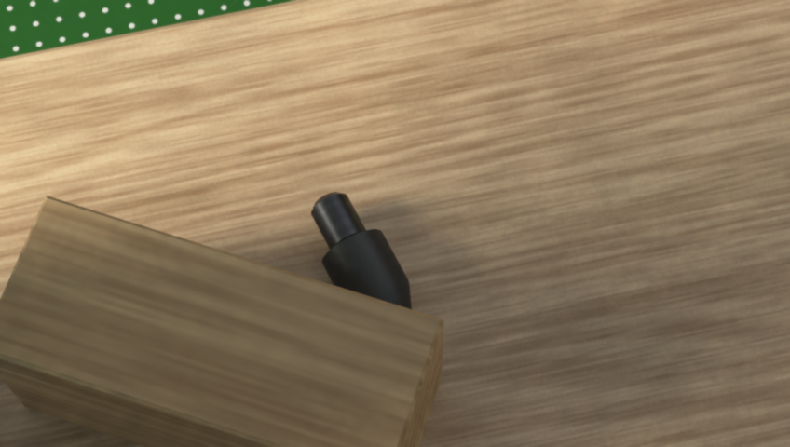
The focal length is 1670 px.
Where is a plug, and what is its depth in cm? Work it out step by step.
Location: (359, 252)
Opposite edges: (328, 273), (387, 241)
Size in the image = sqrt((387 - 328)^2 + (273 - 241)^2) = 67 px
Real size: about 1.6 cm
Depth = focal length * real size / size in the image = 1670 * 1.6 / 67 = 39.9 cm
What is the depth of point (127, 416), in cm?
36.5
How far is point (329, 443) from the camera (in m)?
0.343
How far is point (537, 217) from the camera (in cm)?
41.1
